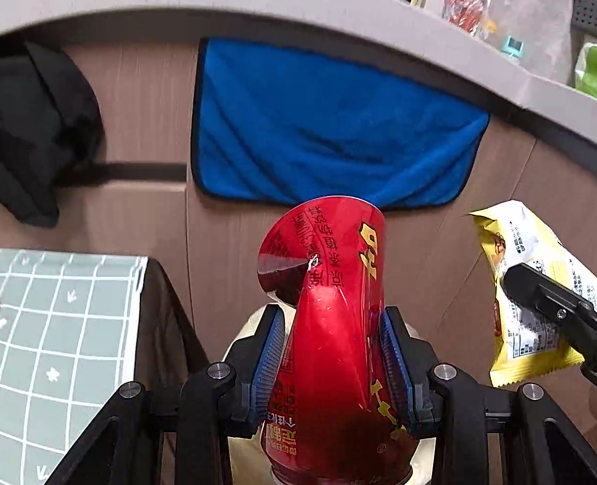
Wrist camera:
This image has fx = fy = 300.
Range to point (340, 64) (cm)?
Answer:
26.0
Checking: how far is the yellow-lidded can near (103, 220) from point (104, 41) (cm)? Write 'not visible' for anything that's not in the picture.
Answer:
not visible
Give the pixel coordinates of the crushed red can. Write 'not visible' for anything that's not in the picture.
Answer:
(335, 344)
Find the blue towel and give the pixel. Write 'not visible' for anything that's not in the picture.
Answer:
(330, 122)
